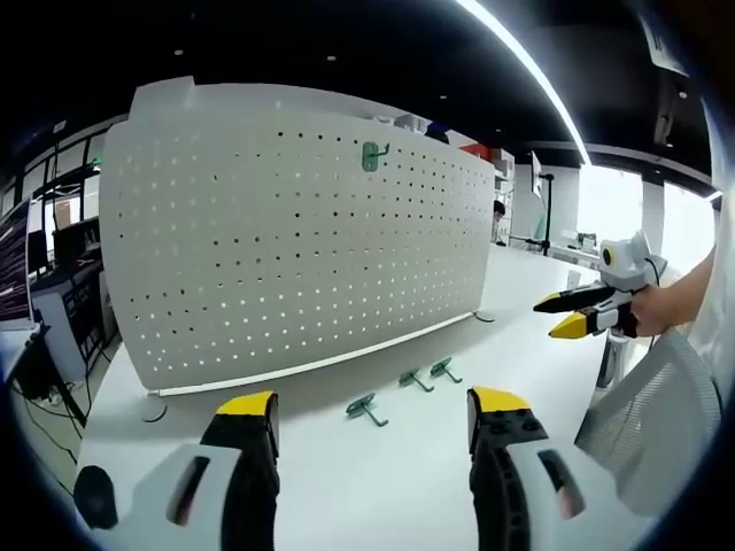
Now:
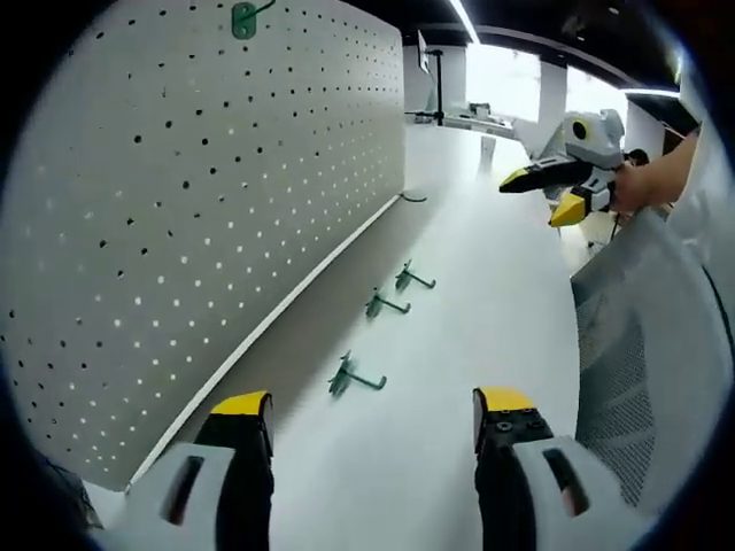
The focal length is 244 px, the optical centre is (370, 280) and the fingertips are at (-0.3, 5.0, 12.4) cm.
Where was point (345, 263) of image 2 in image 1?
[401, 350]
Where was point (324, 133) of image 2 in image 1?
[415, 249]
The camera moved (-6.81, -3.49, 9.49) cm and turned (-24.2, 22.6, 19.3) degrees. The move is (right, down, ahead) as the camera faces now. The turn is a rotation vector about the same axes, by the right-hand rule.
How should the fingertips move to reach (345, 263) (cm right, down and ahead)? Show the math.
In image 1: (401, 350)
Lens distortion: too large to triangulate
Estimated depth ≈ 33.8 cm
Right of the camera = (x - centre x) × depth / focal length = (345 - 370) × 33.8 / 244 = -3.5 cm
Down from the camera = (y - centre y) × depth / focal length = (263 - 280) × 33.8 / 244 = -2.4 cm
From the fingertips = (right, down, depth) - fingertips = (-3.5, -2.4, 33.8) - (-0.3, 5.0, 12.4) = (-3.2, -7.4, 21.4) cm
If I closed now, would that point be between the fingertips? no
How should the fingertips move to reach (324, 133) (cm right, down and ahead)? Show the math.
In image 1: (415, 249)
Lens distortion: too large to triangulate
Estimated depth ≈ 24.2 cm
Right of the camera ≈ -5.4 cm
Down from the camera ≈ -17.1 cm
From the fingertips = (right, down, depth) - fingertips = (-5.4, -17.1, 24.2) - (-0.3, 5.0, 12.4) = (-5.1, -22.1, 11.8) cm
If I closed now, would that point be between the fingertips? no
